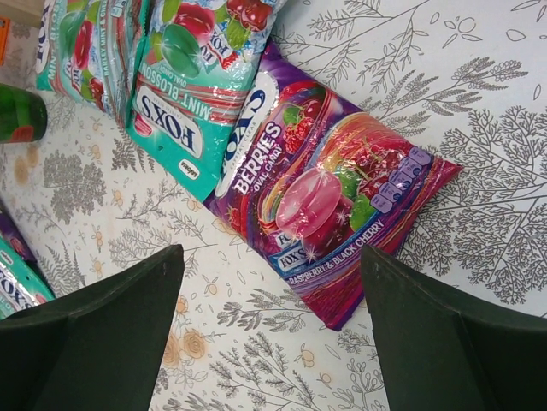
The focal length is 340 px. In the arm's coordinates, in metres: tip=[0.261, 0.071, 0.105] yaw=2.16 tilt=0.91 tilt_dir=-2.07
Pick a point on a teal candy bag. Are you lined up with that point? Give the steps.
Teal candy bag: pixel (203, 47)
Spot straight below the gripper: (327, 231)
Offset right in the image ≈ -0.091 m
Offset up in the image ≈ 0.123 m
Image right, in the arm's axes = (cos(yaw), sin(yaw)) = (cos(2.16), sin(2.16)) = (-0.556, 0.831)
Image up, in the arm's axes = (-sin(yaw), cos(yaw)) = (-0.831, -0.556)
Move = offset right · image right + offset up · image up = -0.091 · (-0.556, 0.831) + 0.123 · (-0.831, -0.556) = (-0.052, -0.144) m
New position = tip + move = (0.261, 0.071) + (-0.052, -0.144) = (0.209, -0.073) m
Distance to move = √((-0.052)² + (-0.144)²) = 0.153 m
Lined up (within 0.02 m)? 0.153 ≥ 0.02, so no
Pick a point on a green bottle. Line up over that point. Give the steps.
Green bottle: pixel (23, 115)
Spot straight below the gripper: (327, 231)
Offset right in the image ≈ -0.375 m
Offset up in the image ≈ 0.106 m
Image right, in the arm's axes = (cos(yaw), sin(yaw)) = (cos(2.16), sin(2.16)) = (-0.556, 0.831)
Image up, in the arm's axes = (-sin(yaw), cos(yaw)) = (-0.831, -0.556)
Move = offset right · image right + offset up · image up = -0.375 · (-0.556, 0.831) + 0.106 · (-0.831, -0.556) = (0.120, -0.371) m
New position = tip + move = (0.261, 0.071) + (0.120, -0.371) = (0.381, -0.300) m
Distance to move = √(0.120² + (-0.371)²) = 0.390 m
Lined up to begin with (within 0.02 m)? 0.390 ≥ 0.02, so no
